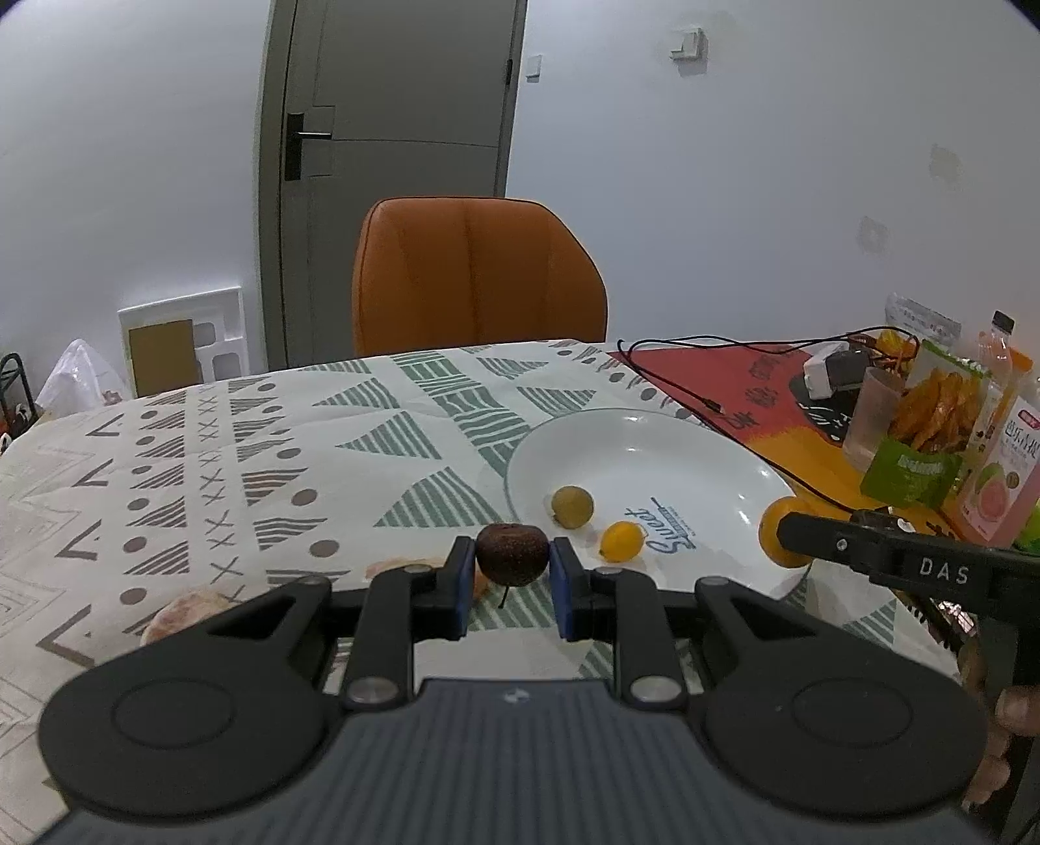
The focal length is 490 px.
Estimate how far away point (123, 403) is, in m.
0.373
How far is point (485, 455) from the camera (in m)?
0.366
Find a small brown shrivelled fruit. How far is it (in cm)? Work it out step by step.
Location: (511, 552)
Edge pixels: (512, 523), (512, 586)
Apparent size = 586 - 523 = 63 px
Actual size ~ 1.9 cm
Depth = focal length * actual size / apparent size = 490 * 1.9 / 63 = 14.8 cm
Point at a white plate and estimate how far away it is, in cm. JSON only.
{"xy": [699, 494], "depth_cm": 34.2}
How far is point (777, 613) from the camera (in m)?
0.078
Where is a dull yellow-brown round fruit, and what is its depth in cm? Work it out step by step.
Location: (572, 503)
Edge pixels: (572, 485), (572, 528)
Apparent size = 528 - 485 = 43 px
Actual size ~ 2.7 cm
Depth = focal length * actual size / apparent size = 490 * 2.7 / 43 = 30.8 cm
